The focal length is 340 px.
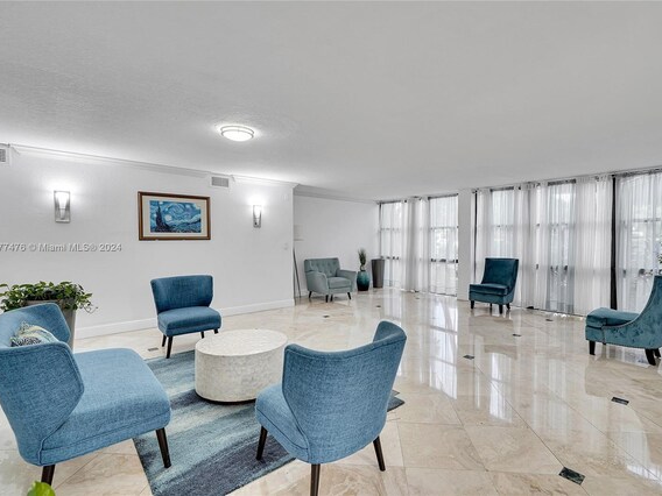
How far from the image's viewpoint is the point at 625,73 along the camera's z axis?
2.27 meters

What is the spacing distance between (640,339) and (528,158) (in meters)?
2.60

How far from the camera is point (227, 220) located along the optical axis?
615cm

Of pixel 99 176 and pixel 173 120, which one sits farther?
pixel 99 176

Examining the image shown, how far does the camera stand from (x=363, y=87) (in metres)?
2.54

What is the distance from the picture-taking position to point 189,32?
75.7 inches

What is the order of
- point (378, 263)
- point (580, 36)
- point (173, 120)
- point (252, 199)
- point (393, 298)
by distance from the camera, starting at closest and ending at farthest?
1. point (580, 36)
2. point (173, 120)
3. point (252, 199)
4. point (393, 298)
5. point (378, 263)

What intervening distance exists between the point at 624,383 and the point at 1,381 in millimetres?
4714

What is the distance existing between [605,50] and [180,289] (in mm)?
4735

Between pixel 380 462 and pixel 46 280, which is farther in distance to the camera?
pixel 46 280

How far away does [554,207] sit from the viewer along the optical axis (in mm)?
6344

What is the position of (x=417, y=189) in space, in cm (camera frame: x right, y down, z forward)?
(200, -134, 764)

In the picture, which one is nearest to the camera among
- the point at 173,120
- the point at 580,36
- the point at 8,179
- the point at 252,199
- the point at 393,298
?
the point at 580,36

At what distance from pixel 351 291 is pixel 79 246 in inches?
208

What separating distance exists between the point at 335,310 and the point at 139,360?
14.3 ft

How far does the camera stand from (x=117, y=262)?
5.06 metres

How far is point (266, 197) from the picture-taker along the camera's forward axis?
260 inches

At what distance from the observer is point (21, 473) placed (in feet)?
6.93

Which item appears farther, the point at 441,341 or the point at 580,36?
the point at 441,341

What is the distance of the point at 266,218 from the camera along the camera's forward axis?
6.64 m

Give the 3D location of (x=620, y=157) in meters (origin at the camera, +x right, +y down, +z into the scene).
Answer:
(4.07, -1.27, 4.57)

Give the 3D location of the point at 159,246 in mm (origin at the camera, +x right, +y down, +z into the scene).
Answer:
(-2692, -26, 5429)

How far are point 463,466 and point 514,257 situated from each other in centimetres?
579
